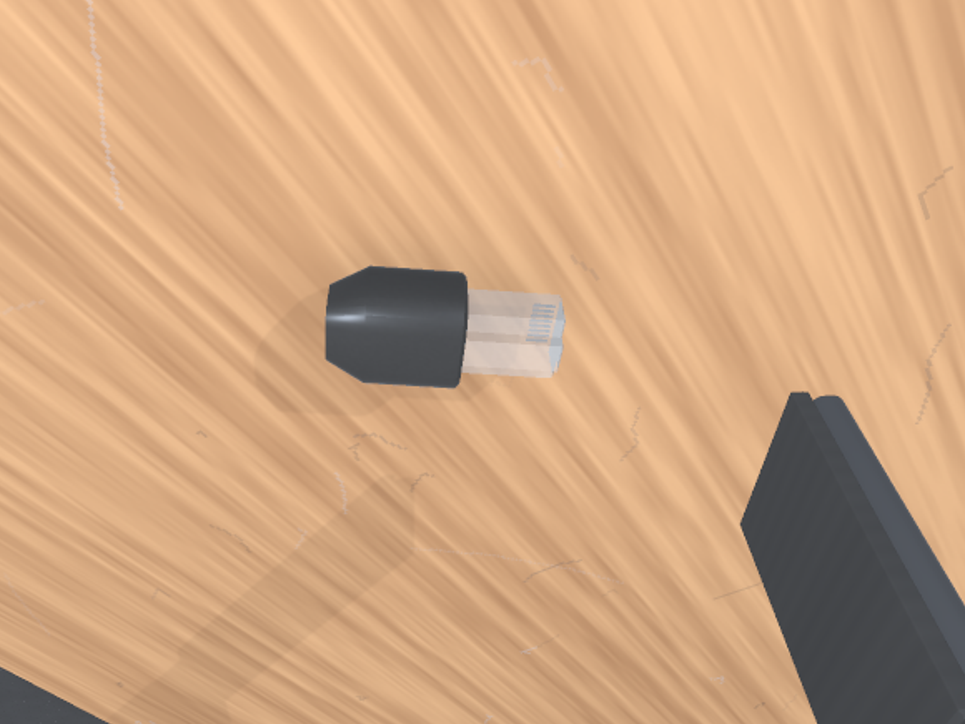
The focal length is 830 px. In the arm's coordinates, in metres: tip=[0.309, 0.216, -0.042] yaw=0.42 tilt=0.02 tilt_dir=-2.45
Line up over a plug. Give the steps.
Plug: at (438, 328)
Going straight down, the gripper lands at: (349, 322)
Gap right in the image ~ 0.013 m
Gap up in the image ~ 0.000 m
Image right, in the arm's axes = (cos(yaw), sin(yaw)) = (cos(0.42), sin(0.42)) = (0.913, 0.408)
Image up, in the arm's axes = (-sin(yaw), cos(yaw)) = (-0.408, 0.913)
Move = gap right * image right + gap up * image up = 0.013 * (0.913, 0.408) + 0.000 * (-0.408, 0.913) = (0.012, 0.005) m
New position = tip + move = (0.309, 0.216) + (0.012, 0.005) = (0.321, 0.221) m
Distance to move = sqrt(0.012**2 + 0.005**2) = 0.013 m
Lined up before moving (within 0.02 m)? 0.013 < 0.02, so yes
